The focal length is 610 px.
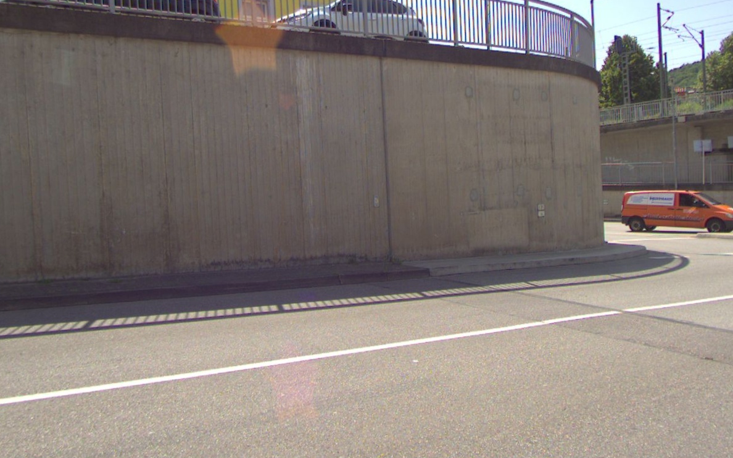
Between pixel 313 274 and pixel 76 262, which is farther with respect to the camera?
pixel 313 274

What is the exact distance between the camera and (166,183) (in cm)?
934

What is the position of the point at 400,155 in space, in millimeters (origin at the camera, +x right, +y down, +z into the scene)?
(665, -1428, 12311)

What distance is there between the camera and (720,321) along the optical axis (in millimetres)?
7650

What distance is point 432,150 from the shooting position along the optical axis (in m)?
12.8

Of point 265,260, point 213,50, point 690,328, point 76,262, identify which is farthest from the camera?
point 265,260

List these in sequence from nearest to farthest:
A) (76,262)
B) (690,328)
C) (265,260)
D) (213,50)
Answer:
(690,328)
(76,262)
(213,50)
(265,260)

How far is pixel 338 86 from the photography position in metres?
11.3

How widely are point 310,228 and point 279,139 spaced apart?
65.8 inches

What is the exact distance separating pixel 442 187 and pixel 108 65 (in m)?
7.18

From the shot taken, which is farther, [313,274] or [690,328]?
[313,274]

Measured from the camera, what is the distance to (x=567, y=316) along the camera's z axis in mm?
7605

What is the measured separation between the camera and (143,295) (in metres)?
8.02

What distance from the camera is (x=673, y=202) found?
29673mm

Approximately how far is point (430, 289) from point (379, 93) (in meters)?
4.38

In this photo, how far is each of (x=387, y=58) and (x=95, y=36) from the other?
5653 millimetres

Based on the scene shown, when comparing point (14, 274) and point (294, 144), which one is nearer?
point (14, 274)

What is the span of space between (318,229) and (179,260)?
2704 millimetres

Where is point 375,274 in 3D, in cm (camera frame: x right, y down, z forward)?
(13, 74, 1061)

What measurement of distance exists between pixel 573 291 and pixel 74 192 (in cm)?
755

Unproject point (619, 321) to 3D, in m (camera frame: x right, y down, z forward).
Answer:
(2.86, 1.00, 7.40)

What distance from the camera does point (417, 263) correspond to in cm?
1132

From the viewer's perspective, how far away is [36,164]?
8183mm
